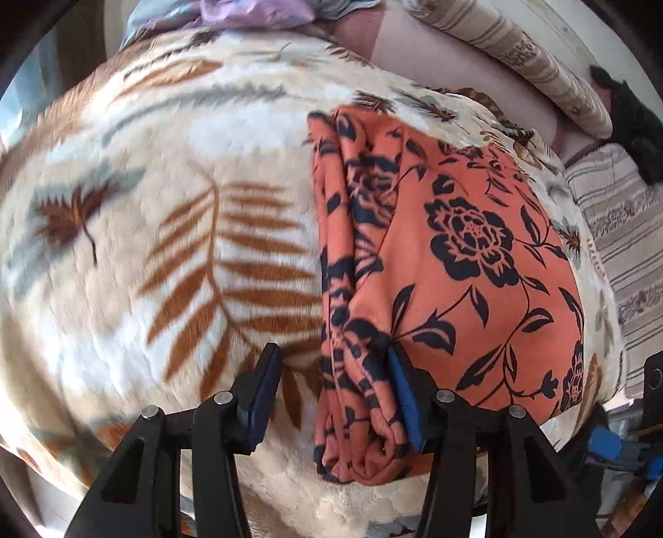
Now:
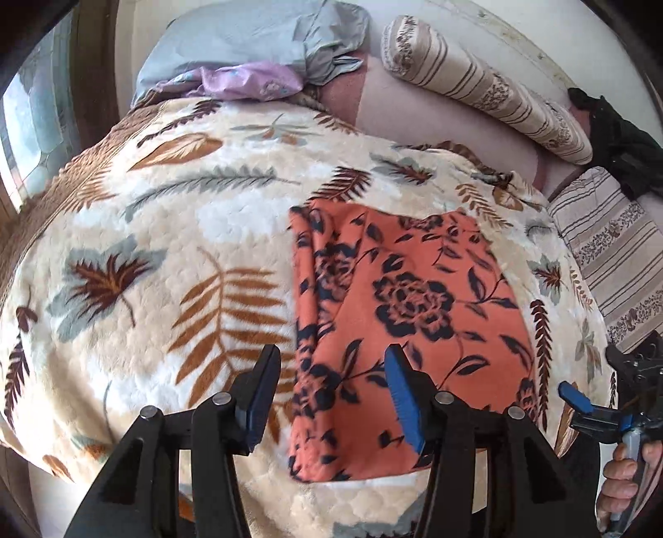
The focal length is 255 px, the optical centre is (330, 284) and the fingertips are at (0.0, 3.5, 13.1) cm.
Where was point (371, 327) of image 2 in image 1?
[426, 265]
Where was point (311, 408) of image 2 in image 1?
[353, 378]
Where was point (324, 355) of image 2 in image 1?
[366, 306]
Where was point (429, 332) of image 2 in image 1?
[494, 274]
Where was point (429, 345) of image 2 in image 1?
[496, 292]
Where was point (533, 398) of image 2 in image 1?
[582, 365]
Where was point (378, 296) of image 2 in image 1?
[433, 222]
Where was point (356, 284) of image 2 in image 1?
[403, 205]
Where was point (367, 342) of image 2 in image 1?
[421, 287]
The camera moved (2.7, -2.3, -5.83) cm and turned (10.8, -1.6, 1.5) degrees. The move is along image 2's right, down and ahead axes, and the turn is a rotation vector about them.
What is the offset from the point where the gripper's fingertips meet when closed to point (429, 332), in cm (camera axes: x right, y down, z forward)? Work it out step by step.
In image 1: (494, 274)
Lens distortion: too large to triangulate
Depth by eye ~ 18.8 cm
Right of the camera ~ 7.8 cm
Down from the camera ~ 3.8 cm
Offset = (right, down, depth) - fingertips = (7.8, 3.8, 18.8) - (0.0, 3.5, 13.1) = (7.8, 0.3, 5.7) cm
Would the fingertips close on that exact spot? no
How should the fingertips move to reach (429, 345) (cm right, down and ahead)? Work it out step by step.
In image 1: (496, 292)
Lens distortion: too large to triangulate
Depth by eye ~ 18.0 cm
Right of the camera ~ 7.6 cm
Down from the camera ~ 4.6 cm
Offset = (right, down, depth) - fingertips = (7.6, 4.6, 18.0) - (0.0, 3.5, 13.1) = (7.6, 1.1, 4.9) cm
Would the fingertips close on that exact spot? no
